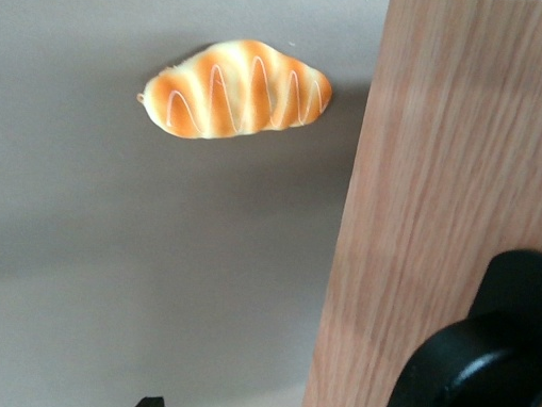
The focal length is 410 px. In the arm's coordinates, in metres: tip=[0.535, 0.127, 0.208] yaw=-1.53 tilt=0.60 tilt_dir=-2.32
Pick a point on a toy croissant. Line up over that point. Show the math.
Toy croissant: at (237, 88)
Going straight down, the gripper lands at: (180, 184)
Error right in the picture ≈ 0.043 m
Error up in the picture ≈ 0.073 m
Picture right, in the arm's axes = (cos(yaw), sin(yaw)) = (cos(-1.53), sin(-1.53)) = (0.041, -0.999)
Picture up, in the arm's axes = (-sin(yaw), cos(yaw)) = (0.999, 0.041)
Move = error right × picture right + error up × picture up = 0.043 × (0.041, -0.999) + 0.073 × (0.999, 0.041) = (0.075, -0.040) m
Goal = tip + move = (0.535, 0.127) + (0.075, -0.040) = (0.610, 0.087) m
Length of the move = √(0.075² + (-0.040)²) = 0.085 m
Lined up before moving (within 0.02 m)? 0.085 ≥ 0.02, so no
